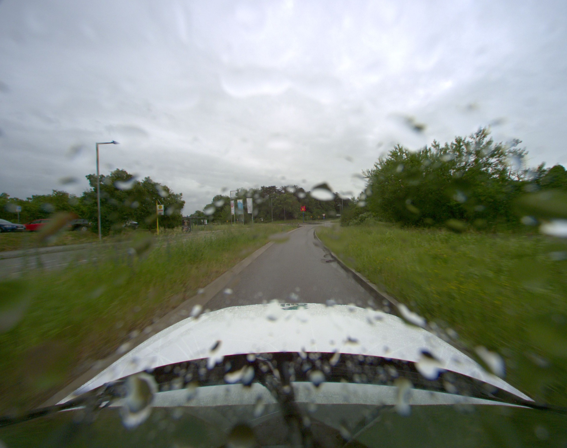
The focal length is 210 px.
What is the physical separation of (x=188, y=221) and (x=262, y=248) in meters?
24.5

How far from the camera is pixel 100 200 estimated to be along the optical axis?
1909 centimetres

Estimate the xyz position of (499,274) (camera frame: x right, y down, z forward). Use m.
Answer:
(3.54, 0.86, 3.54)

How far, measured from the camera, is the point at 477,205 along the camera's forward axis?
11.8 metres

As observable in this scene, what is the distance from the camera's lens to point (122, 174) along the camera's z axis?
21528 millimetres

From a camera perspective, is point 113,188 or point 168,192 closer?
point 113,188

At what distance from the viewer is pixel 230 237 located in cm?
1067

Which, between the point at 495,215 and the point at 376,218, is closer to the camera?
the point at 495,215

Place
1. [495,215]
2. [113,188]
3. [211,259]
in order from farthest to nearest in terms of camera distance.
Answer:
[113,188] > [495,215] > [211,259]

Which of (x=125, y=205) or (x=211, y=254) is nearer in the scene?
(x=211, y=254)

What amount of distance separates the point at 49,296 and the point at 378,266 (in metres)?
6.12

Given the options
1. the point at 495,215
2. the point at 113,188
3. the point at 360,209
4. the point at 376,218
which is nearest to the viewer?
the point at 495,215

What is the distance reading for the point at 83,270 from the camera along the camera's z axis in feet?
13.5

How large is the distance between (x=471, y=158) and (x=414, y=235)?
7.94m

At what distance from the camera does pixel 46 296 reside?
242 cm

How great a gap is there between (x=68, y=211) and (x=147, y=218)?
15.0 meters

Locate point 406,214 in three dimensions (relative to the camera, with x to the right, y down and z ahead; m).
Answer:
(10.02, -0.71, 17.79)

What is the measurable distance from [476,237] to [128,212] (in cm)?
2554

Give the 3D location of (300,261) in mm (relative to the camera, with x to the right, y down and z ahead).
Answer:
(505, 1540, 8556)

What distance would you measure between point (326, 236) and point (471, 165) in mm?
9871

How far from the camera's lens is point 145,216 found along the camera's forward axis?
2597cm

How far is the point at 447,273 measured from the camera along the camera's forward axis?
141 inches

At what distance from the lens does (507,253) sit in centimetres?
446
